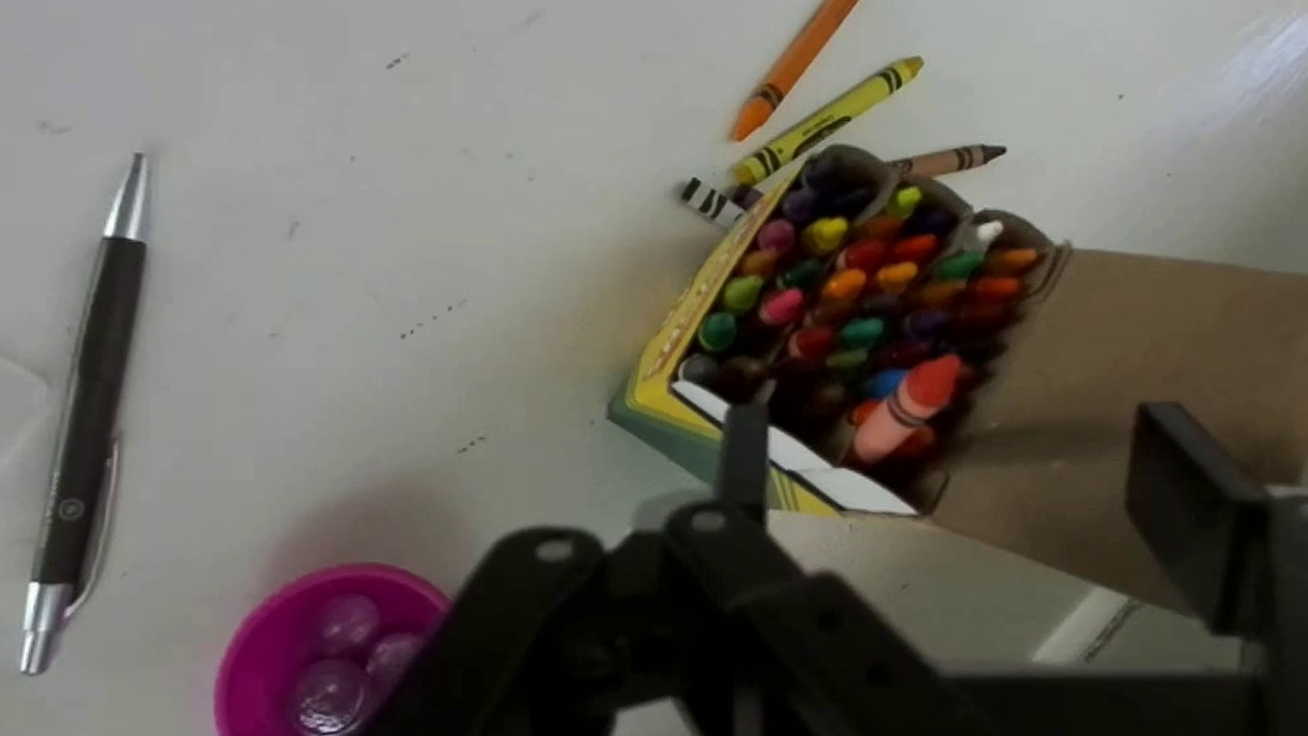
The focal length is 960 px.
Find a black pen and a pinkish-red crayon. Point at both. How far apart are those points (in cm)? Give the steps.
Black pen: pixel (95, 400), depth ≈ 25.0 cm
Pinkish-red crayon: pixel (904, 412), depth ≈ 19.4 cm
Offset across the image ≈ 20.4 cm
Depth offset = 25.0 − 19.4 = 5.6 cm
Straight-line distance = √(offset across the image² + depth offset²) = √(20.4² + 5.6²) = 21.2 cm
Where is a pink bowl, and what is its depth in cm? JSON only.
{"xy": [240, 681], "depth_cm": 23.4}
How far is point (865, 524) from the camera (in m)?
0.32
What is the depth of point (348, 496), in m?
0.27
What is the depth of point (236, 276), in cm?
27.2
